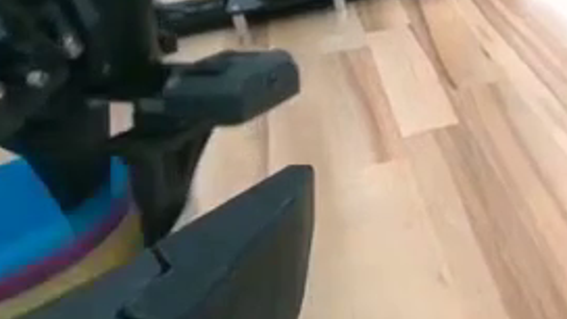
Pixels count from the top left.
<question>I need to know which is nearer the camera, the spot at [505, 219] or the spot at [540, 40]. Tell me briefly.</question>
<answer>Closer: the spot at [505, 219]</answer>
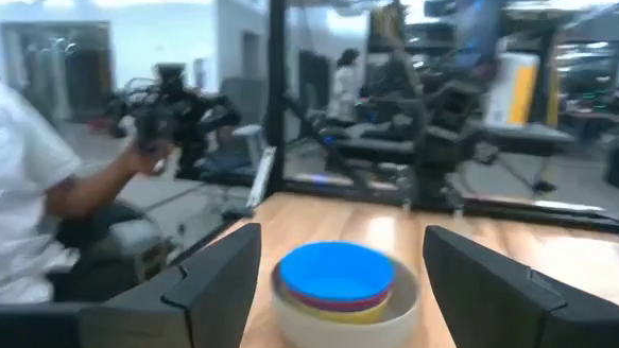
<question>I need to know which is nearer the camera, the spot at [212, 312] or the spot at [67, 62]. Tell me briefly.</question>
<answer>Closer: the spot at [212, 312]</answer>
